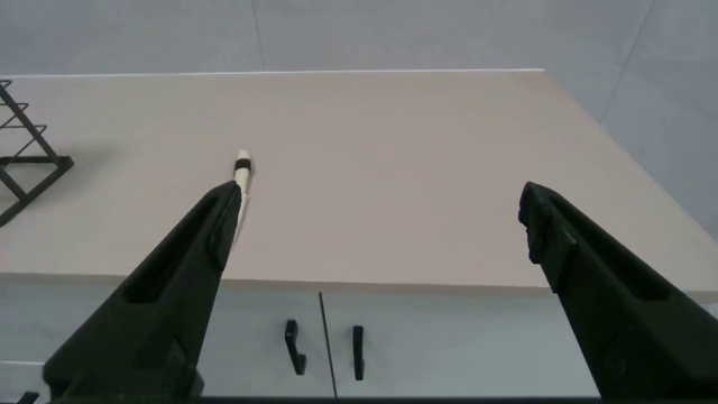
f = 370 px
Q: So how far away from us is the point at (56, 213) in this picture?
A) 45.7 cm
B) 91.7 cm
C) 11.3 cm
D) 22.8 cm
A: A) 45.7 cm
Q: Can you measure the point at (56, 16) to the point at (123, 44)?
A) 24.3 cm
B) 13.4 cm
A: B) 13.4 cm
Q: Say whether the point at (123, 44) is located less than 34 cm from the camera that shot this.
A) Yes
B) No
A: B) No
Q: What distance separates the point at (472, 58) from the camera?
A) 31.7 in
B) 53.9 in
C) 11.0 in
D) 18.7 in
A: A) 31.7 in
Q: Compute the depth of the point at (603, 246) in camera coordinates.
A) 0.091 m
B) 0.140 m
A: A) 0.091 m
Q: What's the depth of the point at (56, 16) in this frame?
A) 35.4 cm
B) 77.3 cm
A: B) 77.3 cm
